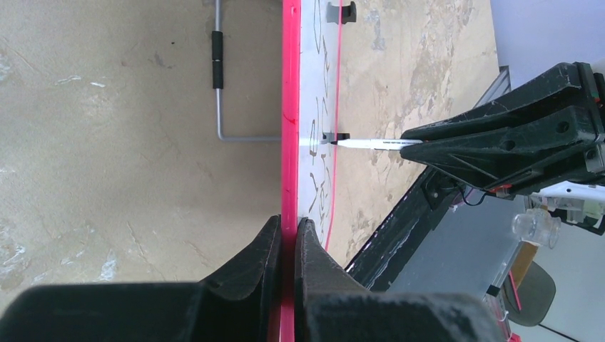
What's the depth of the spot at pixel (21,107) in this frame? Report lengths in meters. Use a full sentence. From the viewpoint of this photo, the spot at pixel (21,107) is 0.22m away.
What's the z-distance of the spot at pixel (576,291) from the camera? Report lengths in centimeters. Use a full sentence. From where the picture was taken, the spot at pixel (576,291) is about 218cm away.
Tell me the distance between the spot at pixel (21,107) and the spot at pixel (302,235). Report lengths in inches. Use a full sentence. The distance separating the spot at pixel (21,107) and the spot at pixel (302,235) is roughly 10in.
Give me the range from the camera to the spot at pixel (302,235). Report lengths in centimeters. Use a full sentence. The camera is separated from the spot at pixel (302,235) by 12cm.
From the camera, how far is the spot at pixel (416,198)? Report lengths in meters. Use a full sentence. The range from the camera to the spot at pixel (416,198) is 0.56m.
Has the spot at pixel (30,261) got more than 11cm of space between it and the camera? yes
